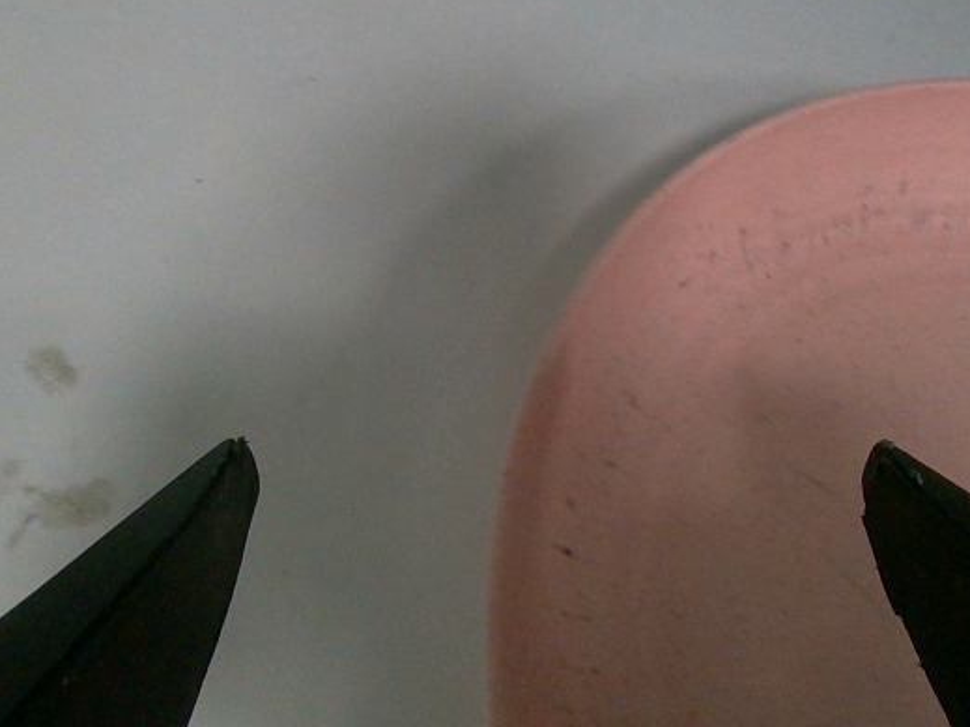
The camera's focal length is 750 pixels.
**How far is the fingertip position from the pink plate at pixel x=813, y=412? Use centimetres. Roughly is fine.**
That's about 9 cm.

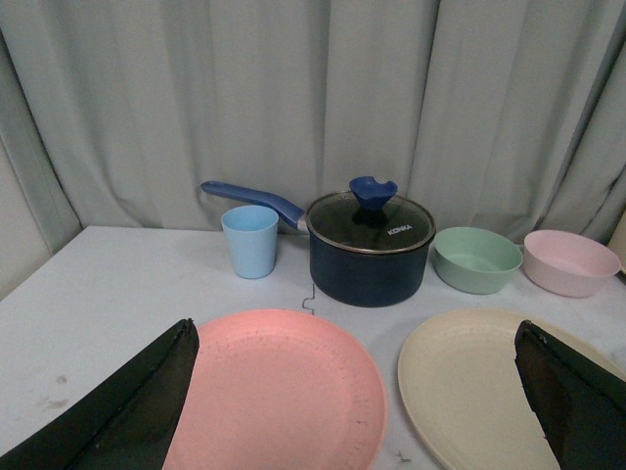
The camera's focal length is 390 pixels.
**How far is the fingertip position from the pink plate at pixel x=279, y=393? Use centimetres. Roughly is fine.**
That's about 31 cm.

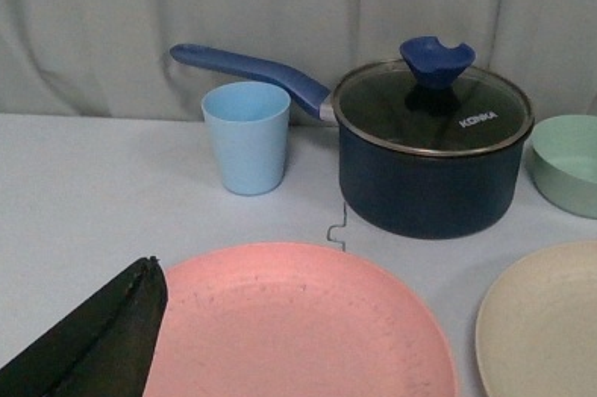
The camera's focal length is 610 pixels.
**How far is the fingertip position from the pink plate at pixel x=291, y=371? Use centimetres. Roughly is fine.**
That's about 31 cm.

